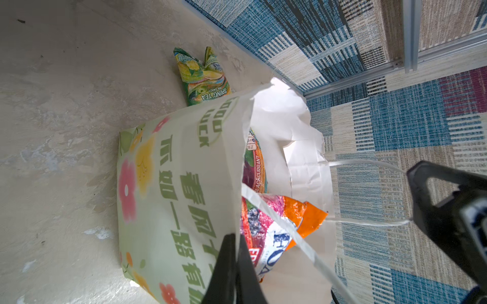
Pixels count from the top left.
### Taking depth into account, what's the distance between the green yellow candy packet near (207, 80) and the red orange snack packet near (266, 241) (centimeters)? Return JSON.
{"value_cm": 31.6}

